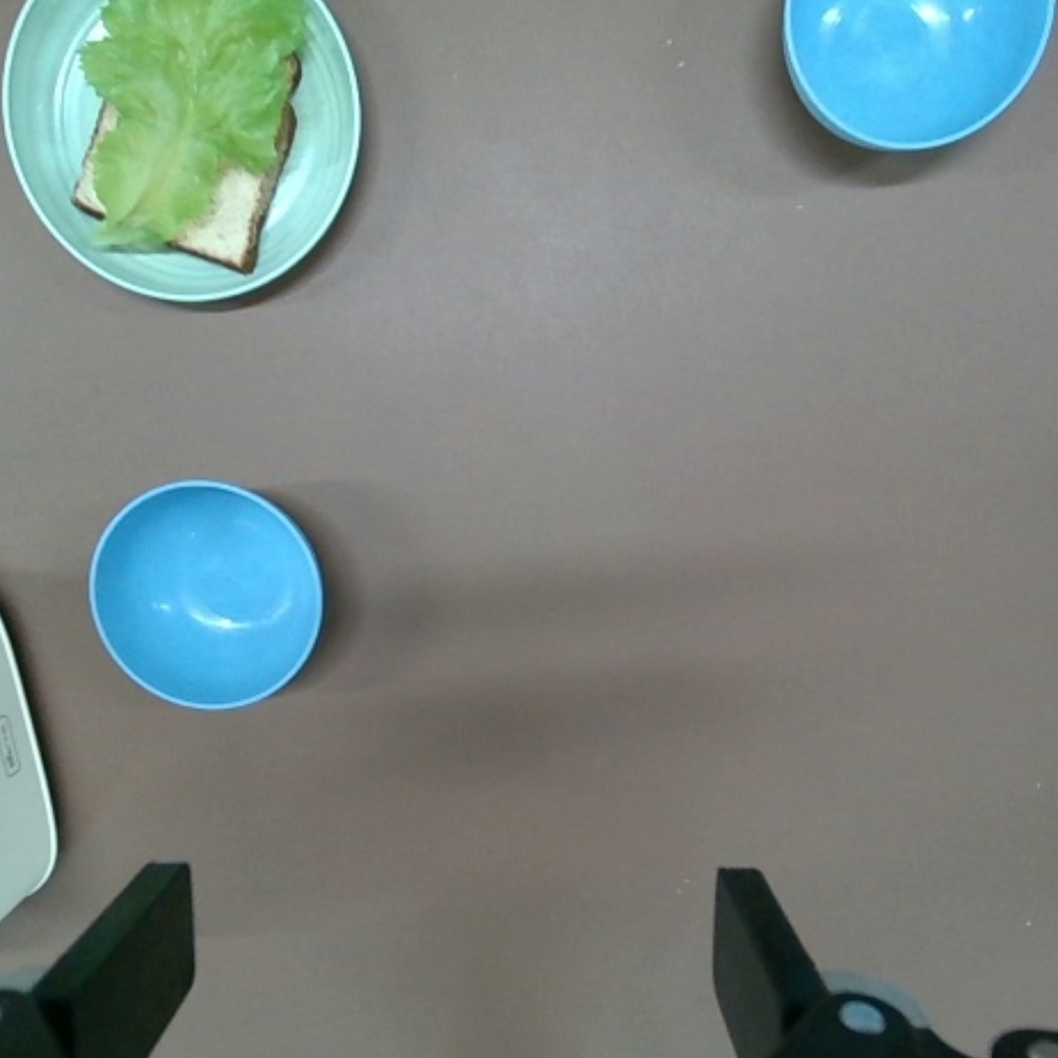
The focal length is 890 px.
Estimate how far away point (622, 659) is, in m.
0.560
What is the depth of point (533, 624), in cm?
55.8
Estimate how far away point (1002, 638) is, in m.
0.551
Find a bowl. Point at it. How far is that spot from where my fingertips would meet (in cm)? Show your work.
Where the fingertips would meet: at (458, 886), depth ~ 16.4 cm
Bowl: at (204, 576), depth ~ 54.5 cm
Ahead = object depth - fingertip depth = 54.5 - 16.4 = 38.1 cm
Right of the fingertips ~ -18.0 cm
Down from the fingertips ~ -4.7 cm
Distance = sqrt(ahead**2 + right**2 + down**2) = sqrt(38.1**2 + (-18.0)**2 + (-4.7)**2) = 42.4 cm
